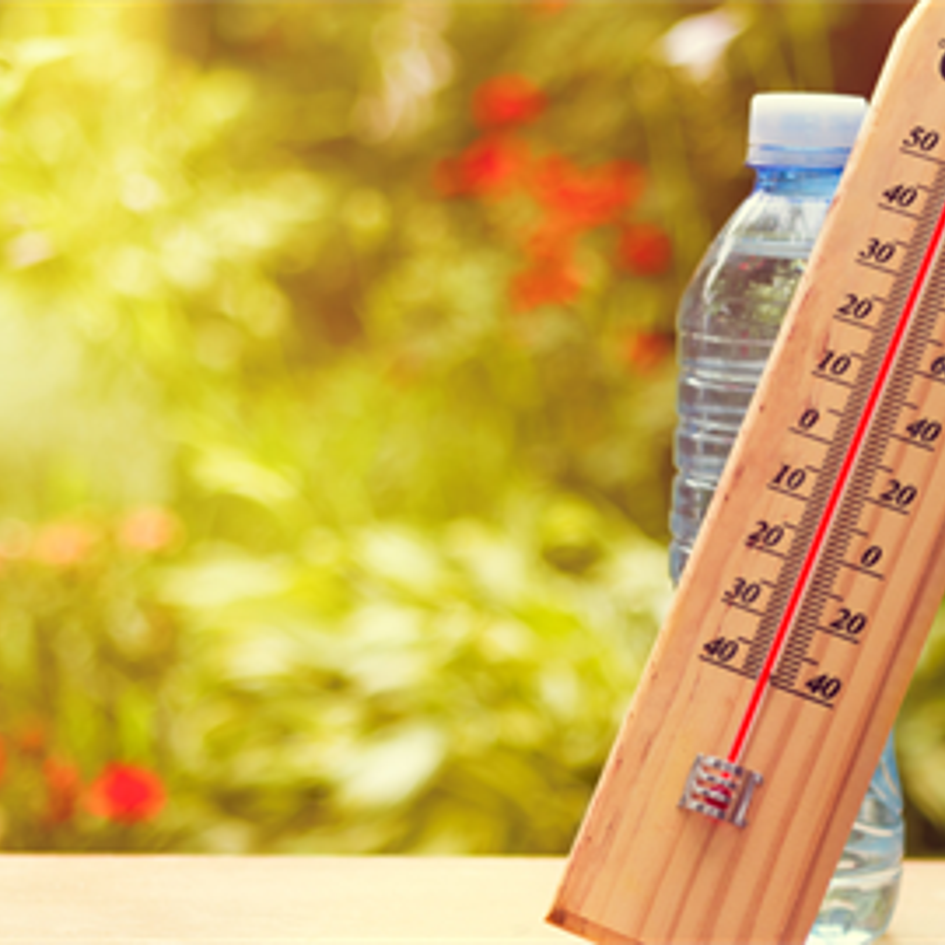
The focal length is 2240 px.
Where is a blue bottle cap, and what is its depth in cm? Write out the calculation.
Location: (803, 127)
Endpoints: (750, 134), (862, 120)
Size in pixels = sqrt((862 - 750)^2 + (134 - 120)^2) = 113 px
Real size: about 3.1 cm
Depth = focal length * real size / size in pixels = 2240 * 3.1 / 113 = 61.5 cm
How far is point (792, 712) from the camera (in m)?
0.565
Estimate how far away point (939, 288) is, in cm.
56.4
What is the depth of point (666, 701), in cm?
57.3
